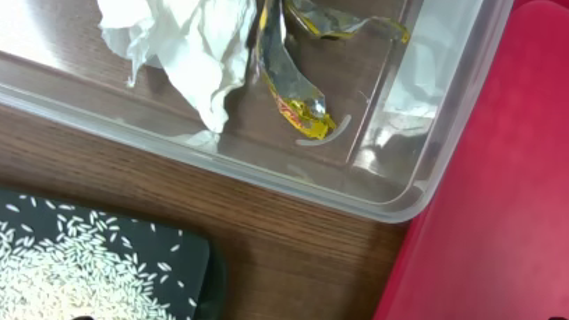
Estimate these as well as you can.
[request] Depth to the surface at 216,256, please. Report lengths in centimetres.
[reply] 28.2 cm.
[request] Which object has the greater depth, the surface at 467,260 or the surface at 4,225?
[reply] The surface at 467,260.
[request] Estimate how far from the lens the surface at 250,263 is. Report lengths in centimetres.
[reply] 28.9 cm.
